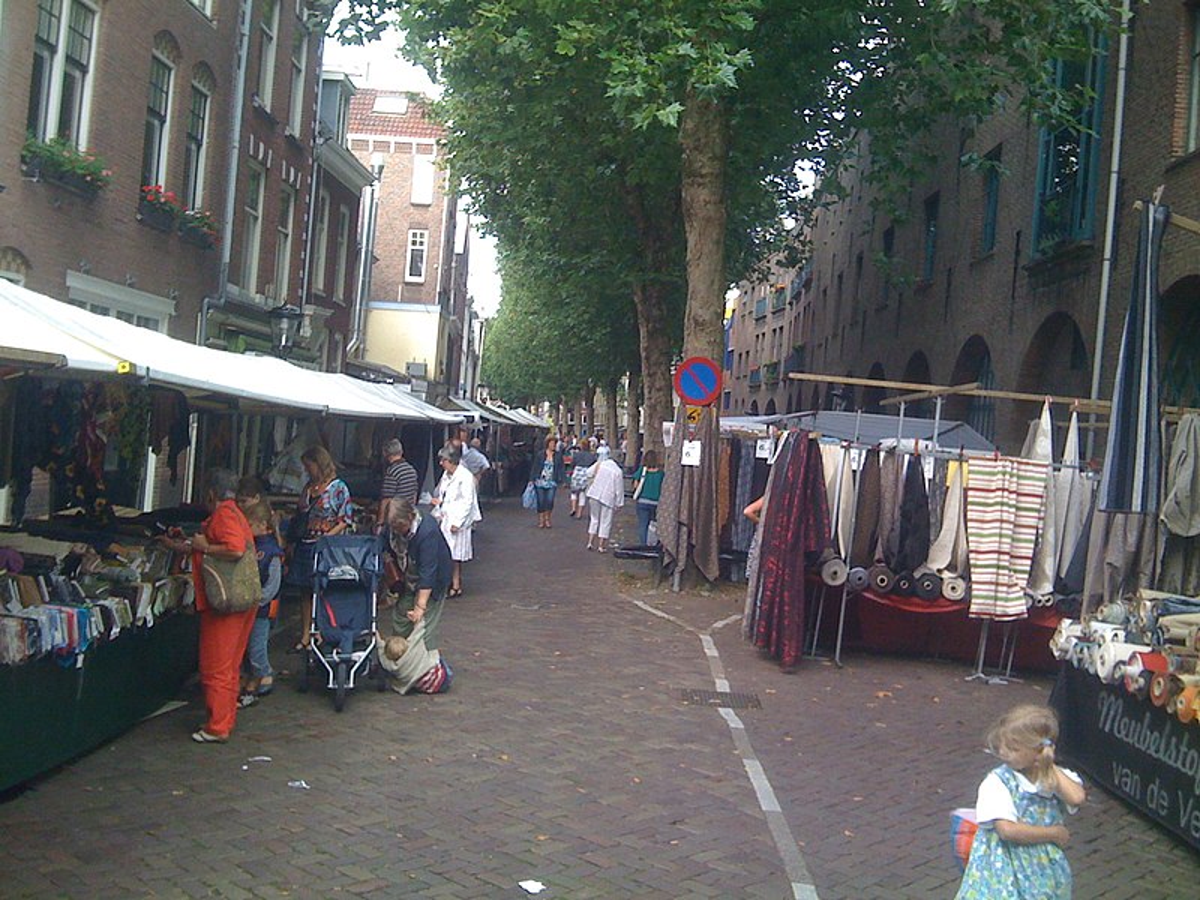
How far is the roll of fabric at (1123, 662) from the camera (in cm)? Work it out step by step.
Endpoints: (1096, 650), (1151, 649)
Real size ≈ 32.8 cm
Size in pixels = sqrt((1151 - 1096)^2 + (650 - 649)^2) = 55 px
Focal length ≈ 1180 px
Depth = focal length * real size / size in pixels = 1180 * 32.8 / 55 = 703.7 cm
